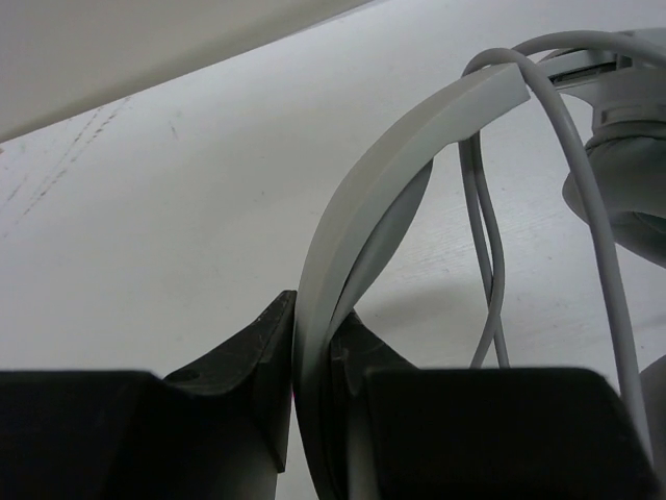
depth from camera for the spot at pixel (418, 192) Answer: I'd estimate 10.0 cm.
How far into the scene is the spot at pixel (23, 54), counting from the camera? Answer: Around 40.2 cm.
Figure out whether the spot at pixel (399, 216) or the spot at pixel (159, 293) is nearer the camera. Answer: The spot at pixel (399, 216) is closer to the camera.
